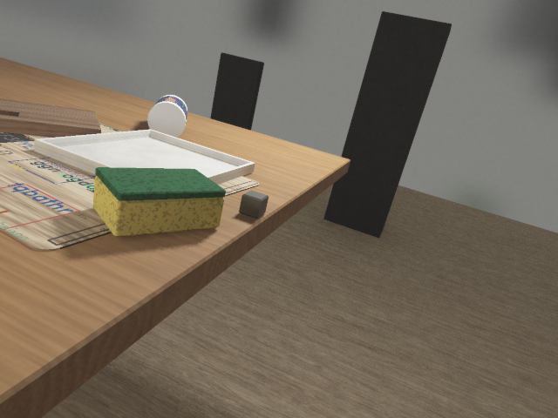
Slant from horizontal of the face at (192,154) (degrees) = 3
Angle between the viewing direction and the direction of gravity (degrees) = 71
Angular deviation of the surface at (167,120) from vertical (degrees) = 0
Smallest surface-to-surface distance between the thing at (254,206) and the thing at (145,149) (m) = 0.054
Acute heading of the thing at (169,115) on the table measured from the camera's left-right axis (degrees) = 79
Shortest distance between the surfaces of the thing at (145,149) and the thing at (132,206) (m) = 0.004
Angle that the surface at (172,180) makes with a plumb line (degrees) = 90
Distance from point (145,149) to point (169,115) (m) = 0.102
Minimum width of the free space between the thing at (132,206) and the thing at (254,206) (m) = 0.039
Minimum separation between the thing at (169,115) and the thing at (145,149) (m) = 0.013
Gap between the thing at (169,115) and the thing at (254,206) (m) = 0.253
